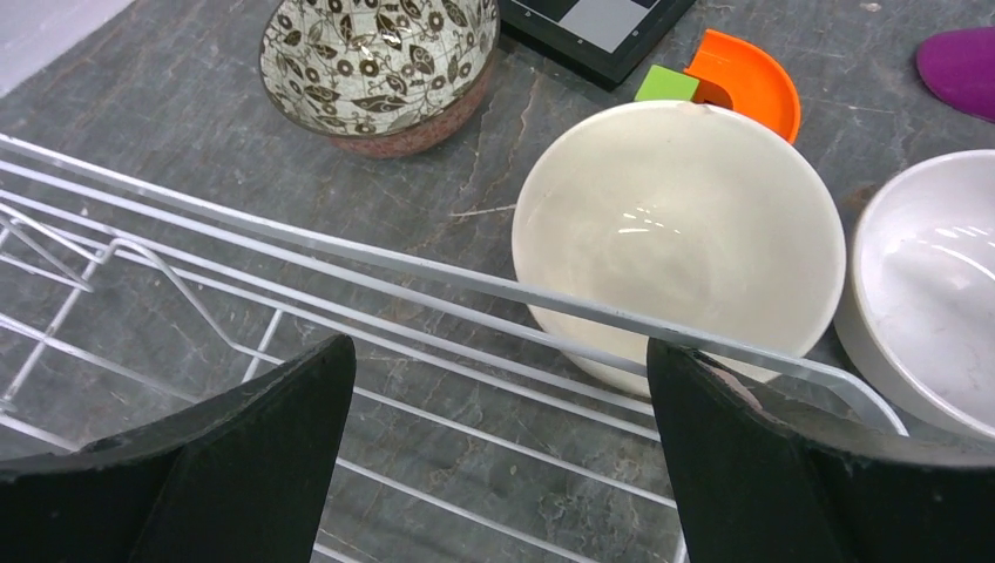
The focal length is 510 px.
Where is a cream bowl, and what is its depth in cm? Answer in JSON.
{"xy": [681, 223], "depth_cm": 23.4}
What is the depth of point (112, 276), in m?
0.276
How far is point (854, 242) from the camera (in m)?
0.184
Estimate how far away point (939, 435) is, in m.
0.207
